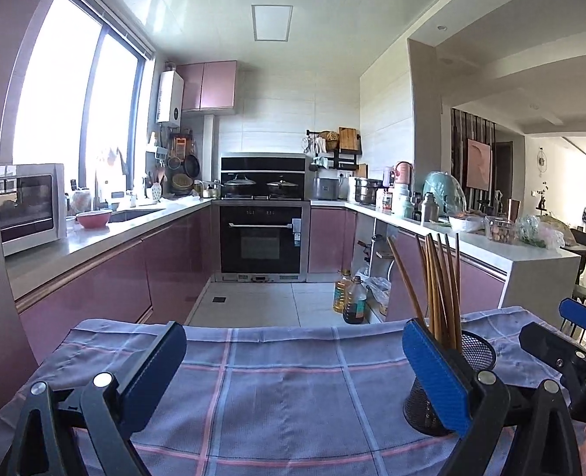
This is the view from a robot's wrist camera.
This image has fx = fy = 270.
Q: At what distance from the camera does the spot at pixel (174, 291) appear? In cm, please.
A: 142.2 cm.
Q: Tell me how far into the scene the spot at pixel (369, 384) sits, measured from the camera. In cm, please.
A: Approximately 30.2 cm.
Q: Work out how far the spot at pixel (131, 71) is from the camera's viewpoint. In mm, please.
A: Roughly 1720 mm.
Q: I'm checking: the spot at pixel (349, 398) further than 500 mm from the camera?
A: Nope
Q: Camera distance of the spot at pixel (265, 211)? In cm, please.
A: 243.8 cm from the camera.
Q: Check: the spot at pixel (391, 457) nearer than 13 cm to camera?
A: Nope
